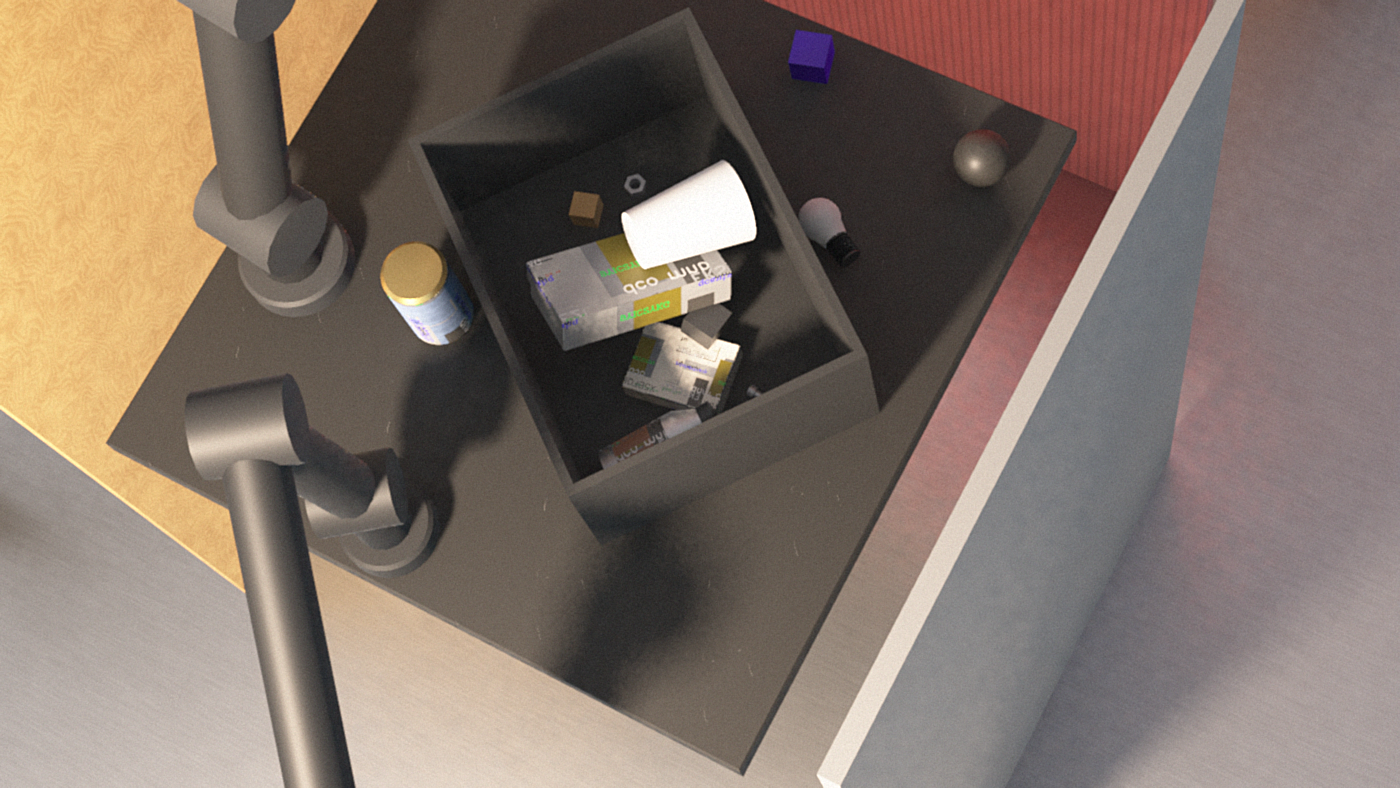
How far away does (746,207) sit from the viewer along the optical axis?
7.330ft

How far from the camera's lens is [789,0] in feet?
10.833

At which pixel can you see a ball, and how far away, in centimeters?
[982, 157], 231.2 centimeters

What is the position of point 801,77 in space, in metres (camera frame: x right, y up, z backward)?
(0.104, 0.324, -2.420)

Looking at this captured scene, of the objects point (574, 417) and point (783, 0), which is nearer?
point (574, 417)

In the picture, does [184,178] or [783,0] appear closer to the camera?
[184,178]

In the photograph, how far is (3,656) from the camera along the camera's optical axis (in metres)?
3.344

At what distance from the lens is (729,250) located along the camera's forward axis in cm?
237.4

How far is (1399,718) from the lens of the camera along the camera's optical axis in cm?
305.0

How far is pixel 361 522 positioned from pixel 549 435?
0.635 feet

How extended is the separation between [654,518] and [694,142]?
0.401 metres

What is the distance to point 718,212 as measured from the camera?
223.0 centimetres

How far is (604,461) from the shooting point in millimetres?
2271

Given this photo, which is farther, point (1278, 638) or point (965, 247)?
point (1278, 638)

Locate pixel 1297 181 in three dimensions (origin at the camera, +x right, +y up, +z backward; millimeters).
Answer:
(836, 297, -3304)

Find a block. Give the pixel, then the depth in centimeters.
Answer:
(586, 209), 238.2 centimeters

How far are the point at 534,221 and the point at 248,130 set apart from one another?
0.358m

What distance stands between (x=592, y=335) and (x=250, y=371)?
1.296 feet

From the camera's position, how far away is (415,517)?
2.295 meters
